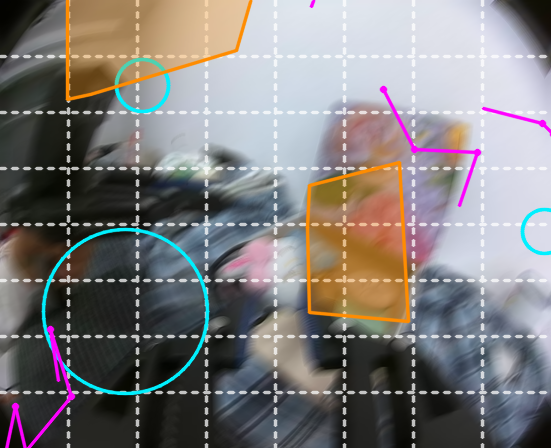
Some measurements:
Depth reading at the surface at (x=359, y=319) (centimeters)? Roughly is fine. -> about 22 cm
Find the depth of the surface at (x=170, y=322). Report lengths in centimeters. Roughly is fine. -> about 21 cm
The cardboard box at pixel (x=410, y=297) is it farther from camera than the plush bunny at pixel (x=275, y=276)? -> yep
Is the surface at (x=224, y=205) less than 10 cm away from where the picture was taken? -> nope
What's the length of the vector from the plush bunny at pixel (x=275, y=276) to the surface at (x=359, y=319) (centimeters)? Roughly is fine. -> about 18 cm
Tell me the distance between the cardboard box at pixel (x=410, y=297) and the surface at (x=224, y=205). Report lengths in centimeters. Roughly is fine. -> about 25 cm
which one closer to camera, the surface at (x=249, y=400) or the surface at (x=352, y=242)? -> the surface at (x=249, y=400)
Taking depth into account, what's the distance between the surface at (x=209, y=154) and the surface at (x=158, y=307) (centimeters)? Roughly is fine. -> about 57 cm
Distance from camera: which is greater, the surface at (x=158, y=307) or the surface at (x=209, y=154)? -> the surface at (x=209, y=154)
